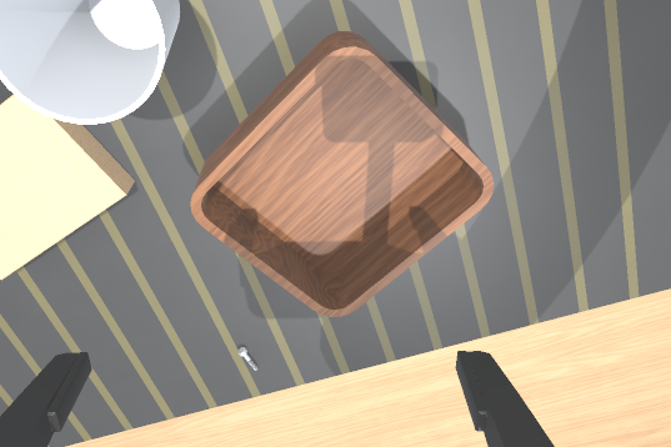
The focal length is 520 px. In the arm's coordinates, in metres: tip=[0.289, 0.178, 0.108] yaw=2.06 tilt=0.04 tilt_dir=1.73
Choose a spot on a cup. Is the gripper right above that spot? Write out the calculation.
Cup: at (78, 29)
Going straight down, the gripper lands at: (283, 110)
Gap right in the image ≈ -0.125 m
Gap up in the image ≈ 0.047 m
Image right, in the arm's axes = (cos(yaw), sin(yaw)) = (cos(2.06), sin(2.06)) = (-0.470, 0.883)
Image up, in the arm's axes = (-sin(yaw), cos(yaw)) = (-0.883, -0.470)
Move = gap right · image right + gap up · image up = -0.125 · (-0.470, 0.883) + 0.047 · (-0.883, -0.470) = (0.017, -0.132) m
Goal = tip + move = (0.289, 0.178) + (0.017, -0.132) = (0.306, 0.046) m
Distance to move = √(0.017² + (-0.132)²) = 0.133 m
Lined up (within 0.02 m)? 0.133 ≥ 0.02, so no
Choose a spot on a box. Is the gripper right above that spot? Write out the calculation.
Box: at (16, 185)
Going straight down, the gripper lands at: (283, 110)
Gap right in the image ≈ -0.188 m
Gap up in the image ≈ -0.060 m
Image right, in the arm's axes = (cos(yaw), sin(yaw)) = (cos(2.06), sin(2.06)) = (-0.470, 0.883)
Image up, in the arm's axes = (-sin(yaw), cos(yaw)) = (-0.883, -0.470)
Move = gap right · image right + gap up · image up = -0.188 · (-0.470, 0.883) + (-0.060) · (-0.883, -0.470) = (0.141, -0.138) m
Goal = tip + move = (0.289, 0.178) + (0.141, -0.138) = (0.430, 0.040) m
Distance to move = √(0.141² + (-0.138)²) = 0.197 m
Lined up (within 0.02 m)? 0.197 ≥ 0.02, so no
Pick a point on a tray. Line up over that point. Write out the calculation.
Tray: at (340, 179)
Going straight down, the gripper lands at: (283, 110)
Gap right in the image ≈ 0.039 m
Gap up in the image ≈ -0.071 m
Image right, in the arm's axes = (cos(yaw), sin(yaw)) = (cos(2.06), sin(2.06)) = (-0.470, 0.883)
Image up, in the arm's axes = (-sin(yaw), cos(yaw)) = (-0.883, -0.470)
Move = gap right · image right + gap up · image up = 0.039 · (-0.470, 0.883) + (-0.071) · (-0.883, -0.470) = (0.044, 0.068) m
Goal = tip + move = (0.289, 0.178) + (0.044, 0.068) = (0.333, 0.246) m
Distance to move = √(0.044² + 0.068²) = 0.081 m
Lined up before the move (within 0.02 m)? 0.081 ≥ 0.02, so no
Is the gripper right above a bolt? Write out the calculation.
Bolt: at (248, 358)
Going straight down, the gripper lands at: (283, 110)
Gap right in the image ≈ -0.040 m
Gap up in the image ≈ -0.245 m
Image right, in the arm's axes = (cos(yaw), sin(yaw)) = (cos(2.06), sin(2.06)) = (-0.470, 0.883)
Image up, in the arm's axes = (-sin(yaw), cos(yaw)) = (-0.883, -0.470)
Move = gap right · image right + gap up · image up = -0.040 · (-0.470, 0.883) + (-0.245) · (-0.883, -0.470) = (0.235, 0.080) m
Goal = tip + move = (0.289, 0.178) + (0.235, 0.080) = (0.524, 0.258) m
Distance to move = √(0.235² + 0.080²) = 0.248 m
Lined up (within 0.02 m)? 0.248 ≥ 0.02, so no
